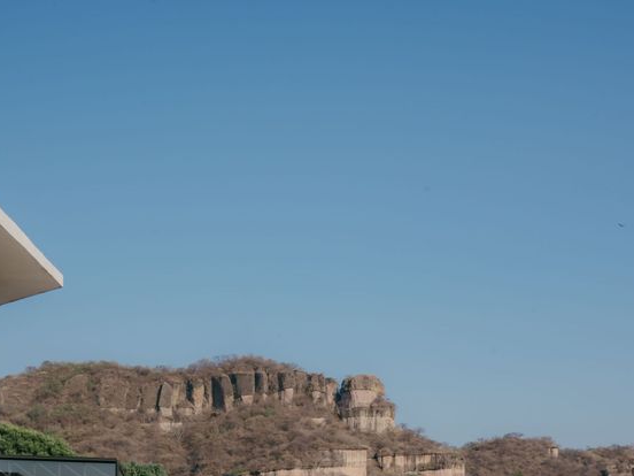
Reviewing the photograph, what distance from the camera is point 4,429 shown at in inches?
2115

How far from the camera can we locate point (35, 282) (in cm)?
1111

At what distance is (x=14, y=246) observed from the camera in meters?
10.1

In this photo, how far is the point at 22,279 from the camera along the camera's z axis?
11.1m

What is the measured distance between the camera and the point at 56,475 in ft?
94.5

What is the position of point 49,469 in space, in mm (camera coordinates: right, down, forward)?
(-6232, 5401, 28981)

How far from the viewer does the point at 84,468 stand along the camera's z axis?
29464 mm

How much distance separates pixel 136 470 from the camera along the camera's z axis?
180ft

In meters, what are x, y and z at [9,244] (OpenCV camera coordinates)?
(-2.47, 0.05, 9.98)

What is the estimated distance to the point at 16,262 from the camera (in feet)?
34.6

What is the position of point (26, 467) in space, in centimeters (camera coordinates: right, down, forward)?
(-673, 532, 2881)

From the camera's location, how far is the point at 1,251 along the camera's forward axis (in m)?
10.2
